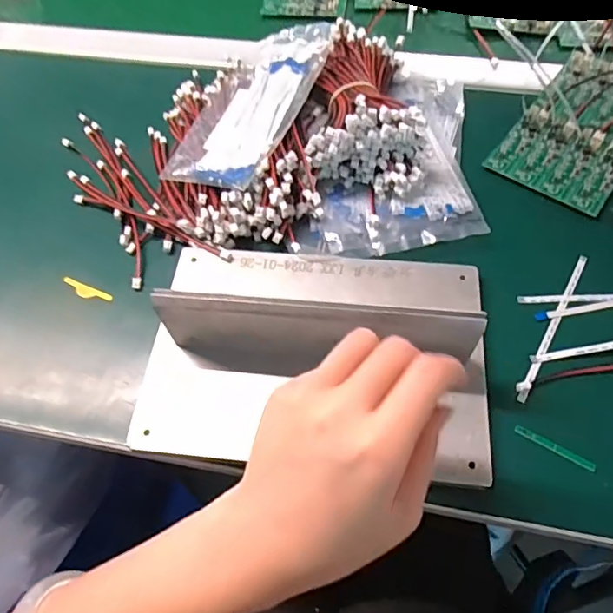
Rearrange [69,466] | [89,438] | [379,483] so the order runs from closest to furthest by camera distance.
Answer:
[379,483] < [89,438] < [69,466]

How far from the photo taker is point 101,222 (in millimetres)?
373

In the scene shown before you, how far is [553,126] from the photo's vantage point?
0.397 meters

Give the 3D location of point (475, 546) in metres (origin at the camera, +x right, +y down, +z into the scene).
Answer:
(0.130, 0.184, 0.386)

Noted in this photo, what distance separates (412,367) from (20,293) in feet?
0.956

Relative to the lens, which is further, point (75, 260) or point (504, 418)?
point (75, 260)

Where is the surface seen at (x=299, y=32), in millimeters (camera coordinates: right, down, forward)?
(-6, -218, 400)

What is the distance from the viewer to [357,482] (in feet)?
0.583

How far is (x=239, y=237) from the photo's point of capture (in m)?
0.364

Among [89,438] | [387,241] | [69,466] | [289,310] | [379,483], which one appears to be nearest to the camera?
[379,483]

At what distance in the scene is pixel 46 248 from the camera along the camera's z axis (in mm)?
368

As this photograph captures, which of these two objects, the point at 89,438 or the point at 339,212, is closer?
the point at 89,438

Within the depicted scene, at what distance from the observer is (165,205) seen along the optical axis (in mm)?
371

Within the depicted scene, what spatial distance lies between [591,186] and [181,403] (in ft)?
1.071

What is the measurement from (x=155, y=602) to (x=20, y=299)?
9.42 inches

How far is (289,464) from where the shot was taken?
0.189 m

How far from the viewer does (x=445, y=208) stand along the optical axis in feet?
1.152

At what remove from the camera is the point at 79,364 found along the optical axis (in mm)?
322

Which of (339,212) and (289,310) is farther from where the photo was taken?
(339,212)

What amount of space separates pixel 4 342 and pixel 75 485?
15.6cm

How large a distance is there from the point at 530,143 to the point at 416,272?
15.7 centimetres

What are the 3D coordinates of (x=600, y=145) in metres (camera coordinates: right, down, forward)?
(0.224, -0.123, 0.384)

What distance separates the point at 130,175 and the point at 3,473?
0.277 m
